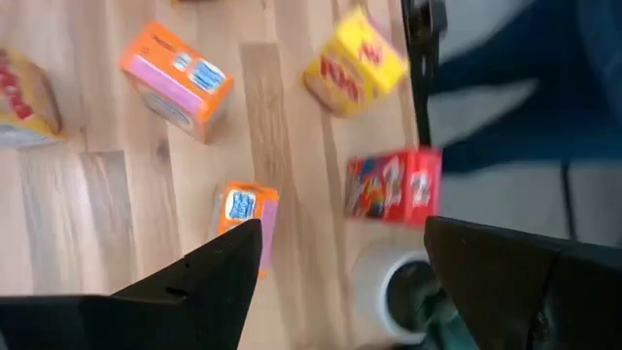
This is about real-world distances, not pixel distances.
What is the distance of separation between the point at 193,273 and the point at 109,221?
11.80 inches

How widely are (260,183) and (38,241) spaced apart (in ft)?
0.704

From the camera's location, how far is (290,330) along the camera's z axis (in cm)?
36.8

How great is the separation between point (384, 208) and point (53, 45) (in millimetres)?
356

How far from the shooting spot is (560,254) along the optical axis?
6.4 cm

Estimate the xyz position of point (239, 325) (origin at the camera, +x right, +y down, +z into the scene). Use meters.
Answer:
(-0.020, 0.040, 0.084)

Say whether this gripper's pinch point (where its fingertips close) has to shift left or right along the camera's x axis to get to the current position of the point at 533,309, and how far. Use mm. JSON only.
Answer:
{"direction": "right", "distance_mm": 33}

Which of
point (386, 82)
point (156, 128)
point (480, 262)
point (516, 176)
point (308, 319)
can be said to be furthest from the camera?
point (516, 176)

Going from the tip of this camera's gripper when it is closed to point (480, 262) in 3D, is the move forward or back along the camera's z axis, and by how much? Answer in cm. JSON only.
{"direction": "back", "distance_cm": 3.3}

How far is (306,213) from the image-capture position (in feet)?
1.245

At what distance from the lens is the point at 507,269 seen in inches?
2.67

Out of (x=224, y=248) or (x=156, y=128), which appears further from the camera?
(x=156, y=128)

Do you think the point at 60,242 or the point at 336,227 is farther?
the point at 336,227

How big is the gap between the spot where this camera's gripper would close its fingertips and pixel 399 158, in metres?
0.206

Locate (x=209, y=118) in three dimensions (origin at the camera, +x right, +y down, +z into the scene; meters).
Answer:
(-0.078, -0.045, 0.236)

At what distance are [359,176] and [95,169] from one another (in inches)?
10.72

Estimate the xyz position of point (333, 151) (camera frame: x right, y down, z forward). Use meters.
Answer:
(0.025, -0.034, 0.394)

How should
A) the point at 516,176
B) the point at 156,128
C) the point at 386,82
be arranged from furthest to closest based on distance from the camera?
the point at 516,176
the point at 156,128
the point at 386,82

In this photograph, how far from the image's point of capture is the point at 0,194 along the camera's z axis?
28.0cm

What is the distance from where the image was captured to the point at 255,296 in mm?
355

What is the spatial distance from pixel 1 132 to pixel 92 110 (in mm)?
79

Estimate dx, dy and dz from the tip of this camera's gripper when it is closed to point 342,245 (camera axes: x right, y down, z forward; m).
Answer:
(0.026, 0.065, 0.285)

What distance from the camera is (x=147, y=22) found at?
1.069 ft

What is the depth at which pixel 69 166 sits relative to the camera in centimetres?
29.9

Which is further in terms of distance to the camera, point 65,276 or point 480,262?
point 65,276

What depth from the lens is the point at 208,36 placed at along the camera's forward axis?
34.6cm

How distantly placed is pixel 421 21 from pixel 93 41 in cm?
37.3
